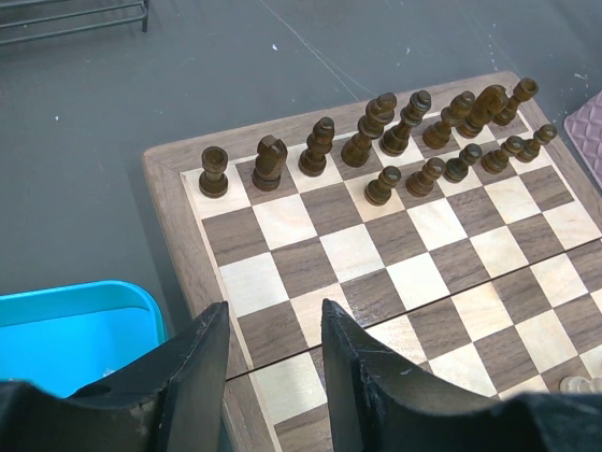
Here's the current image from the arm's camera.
[request] Should a centred tool travel towards or away from the right side of the frame to grab the blue tray at pixel [58, 338]?
(a) towards (b) away from
[reply] (b) away from
[request] If the left and right halves of the photo were swapped, would the part of the board at pixel [478, 278] end up in the left half?
(a) no (b) yes
[reply] (b) yes
